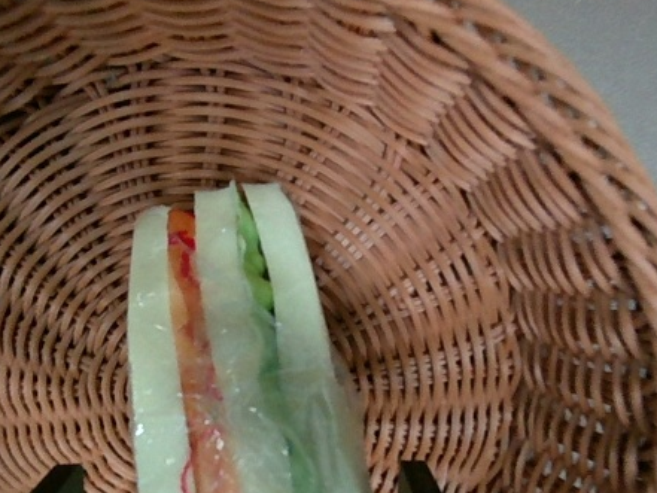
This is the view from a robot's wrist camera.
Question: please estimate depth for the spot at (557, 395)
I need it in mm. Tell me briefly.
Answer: Around 185 mm.

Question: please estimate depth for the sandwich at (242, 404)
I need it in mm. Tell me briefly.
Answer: Around 131 mm.

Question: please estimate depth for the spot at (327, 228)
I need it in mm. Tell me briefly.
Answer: Around 183 mm.

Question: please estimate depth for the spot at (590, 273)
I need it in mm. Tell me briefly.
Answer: Around 162 mm.

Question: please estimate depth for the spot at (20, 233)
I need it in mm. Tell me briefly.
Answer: Around 188 mm.

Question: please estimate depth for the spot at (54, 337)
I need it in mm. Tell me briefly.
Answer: Around 195 mm.

